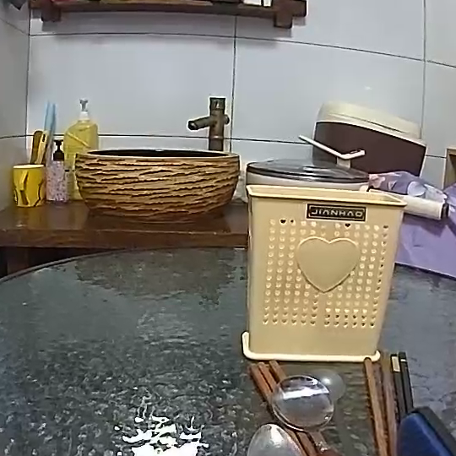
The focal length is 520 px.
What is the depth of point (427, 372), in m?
0.464
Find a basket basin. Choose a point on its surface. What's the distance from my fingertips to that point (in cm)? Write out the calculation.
Where the fingertips would meet: at (189, 401), depth ≈ 13.1 cm
Basket basin: at (160, 179), depth ≈ 106.3 cm
Forward = object depth - fingertip depth = 106.3 - 13.1 = 93.2 cm
Right of the fingertips ≈ -6.3 cm
Down from the fingertips ≈ -21.5 cm
Straight-line distance = √(forward² + right² + down²) = √(93.2² + (-6.3)² + (-21.5)²) = 95.9 cm
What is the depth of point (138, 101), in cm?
144.2
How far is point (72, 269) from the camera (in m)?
0.766
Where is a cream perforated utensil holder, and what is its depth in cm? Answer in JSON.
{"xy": [320, 280], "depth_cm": 46.2}
